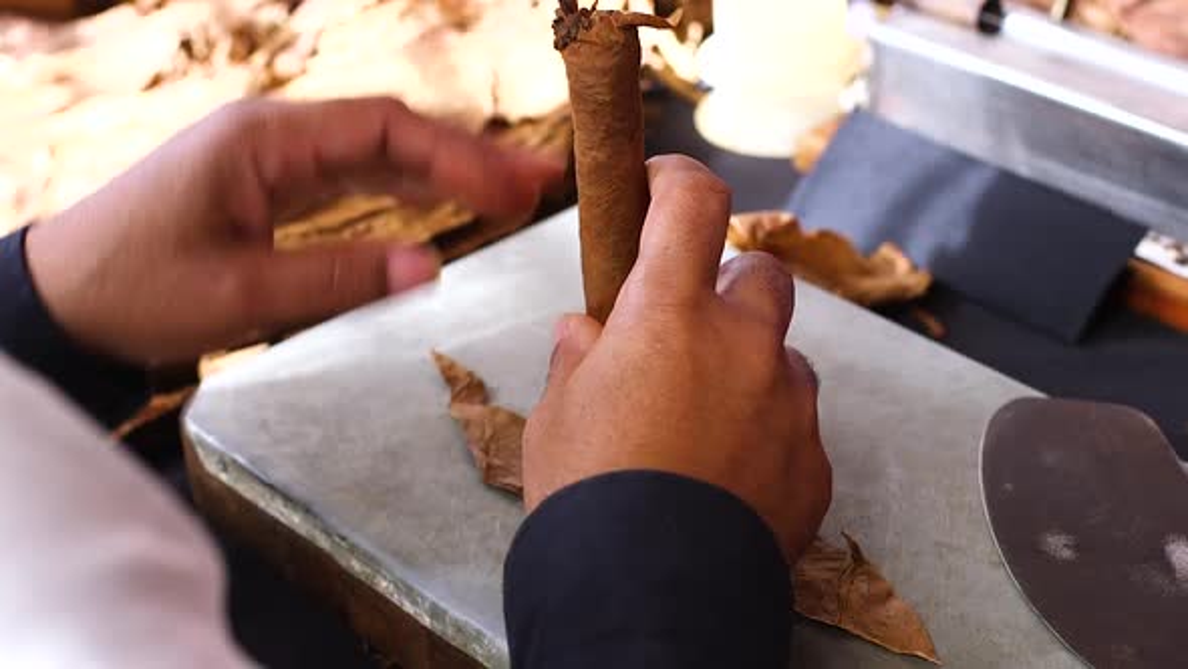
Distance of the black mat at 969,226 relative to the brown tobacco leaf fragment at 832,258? approx. 2.8 in
